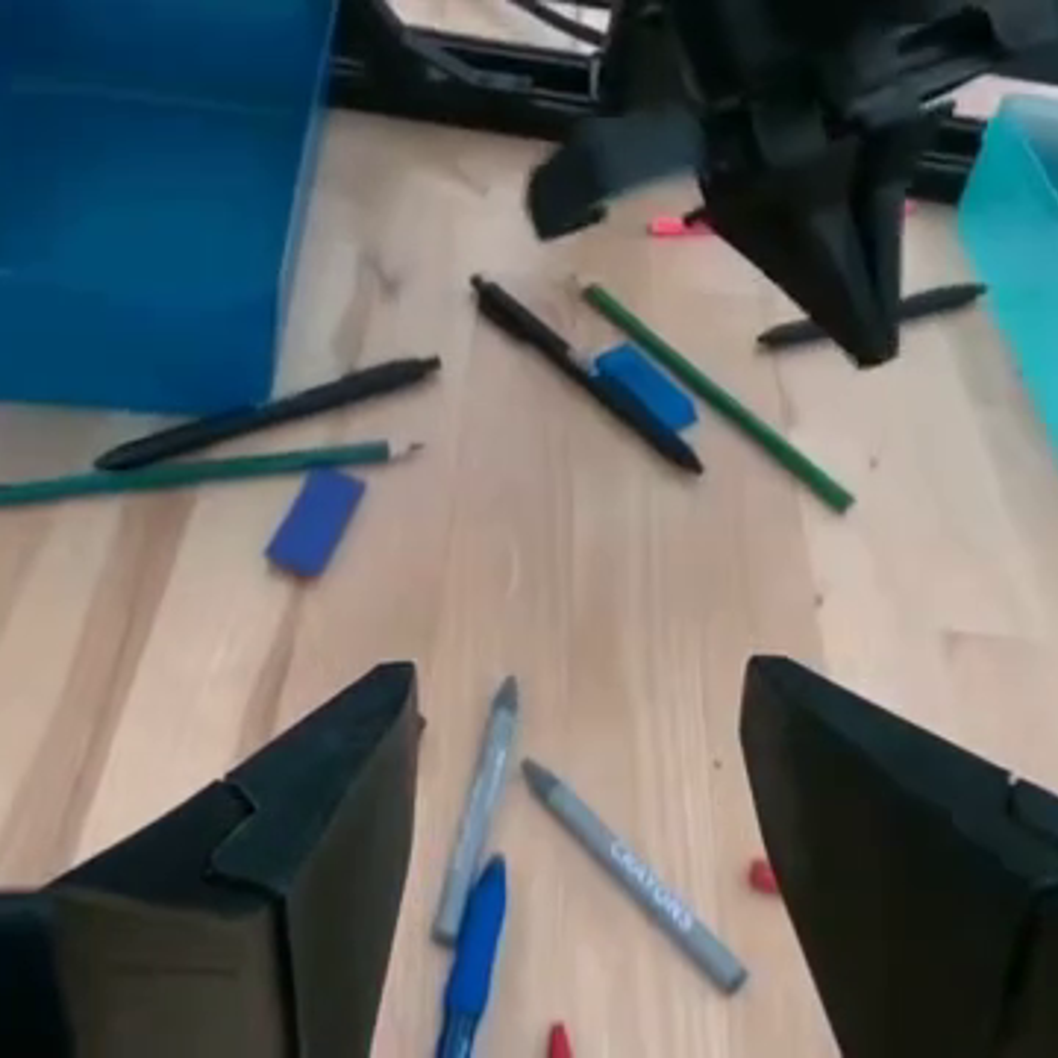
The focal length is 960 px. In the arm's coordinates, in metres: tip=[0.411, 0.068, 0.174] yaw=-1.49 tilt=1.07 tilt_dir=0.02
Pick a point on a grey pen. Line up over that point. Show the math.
Grey pen: pixel (630, 871)
Where the gripper would land: (458, 1057)
Offset right in the picture ≈ 0.050 m
Offset up in the picture ≈ 0.050 m
Picture right, in the arm's axes = (cos(yaw), sin(yaw)) = (cos(-1.49), sin(-1.49)) = (0.081, -0.997)
Picture up, in the arm's axes = (-sin(yaw), cos(yaw)) = (0.997, 0.081)
Move = offset right * picture right + offset up * picture up = 0.050 * (0.081, -0.997) + 0.050 * (0.997, 0.081) = (0.054, -0.046) m
Target = tip + move = (0.411, 0.068) + (0.054, -0.046) = (0.465, 0.022) m
Length of the move = sqrt(0.054^2 + (-0.046)^2) = 0.071 m
Lined up before moving (within 0.02 m)? 0.071 >= 0.02, so no
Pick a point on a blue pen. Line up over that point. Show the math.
Blue pen: pixel (474, 938)
Where the gripper would land: (458, 1057)
Offset right in the picture ≈ 0.003 m
Offset up in the picture ≈ 0.028 m
Picture right, in the arm's axes = (cos(yaw), sin(yaw)) = (cos(-1.49), sin(-1.49)) = (0.081, -0.997)
Picture up, in the arm's axes = (-sin(yaw), cos(yaw)) = (0.997, 0.081)
Move = offset right * picture right + offset up * picture up = 0.003 * (0.081, -0.997) + 0.028 * (0.997, 0.081) = (0.028, -0.001) m
Target = tip + move = (0.411, 0.068) + (0.028, -0.001) = (0.439, 0.067) m
Length of the move = sqrt(0.028^2 + (-0.001)^2) = 0.028 m
Lined up before moving (within 0.02 m)? 0.028 >= 0.02, so no
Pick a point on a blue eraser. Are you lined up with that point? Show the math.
Blue eraser: pixel (312, 521)
Where the gripper would land: (458, 1057)
Offset right in the picture ≈ -0.056 m
Offset up in the picture ≈ 0.171 m
Picture right, in the arm's axes = (cos(yaw), sin(yaw)) = (cos(-1.49), sin(-1.49)) = (0.081, -0.997)
Picture up, in the arm's axes = (-sin(yaw), cos(yaw)) = (0.997, 0.081)
Move = offset right * picture right + offset up * picture up = -0.056 * (0.081, -0.997) + 0.171 * (0.997, 0.081) = (0.166, 0.070) m
Target = tip + move = (0.411, 0.068) + (0.166, 0.070) = (0.577, 0.138) m
Length of the move = sqrt(0.166^2 + 0.070^2) = 0.180 m
Lined up (within 0.02 m)? 0.180 >= 0.02, so no
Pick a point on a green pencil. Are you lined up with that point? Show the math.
Green pencil: pixel (174, 477)
Where the gripper would land: (458, 1057)
Offset right in the picture ≈ -0.110 m
Offset up in the picture ≈ 0.190 m
Picture right, in the arm's axes = (cos(yaw), sin(yaw)) = (cos(-1.49), sin(-1.49)) = (0.081, -0.997)
Picture up, in the arm's axes = (-sin(yaw), cos(yaw)) = (0.997, 0.081)
Move = offset right * picture right + offset up * picture up = -0.110 * (0.081, -0.997) + 0.190 * (0.997, 0.081) = (0.181, 0.125) m
Target = tip + move = (0.411, 0.068) + (0.181, 0.125) = (0.592, 0.193) m
Length of the move = sqrt(0.181^2 + 0.125^2) = 0.220 m
Lined up (within 0.02 m)? 0.220 >= 0.02, so no
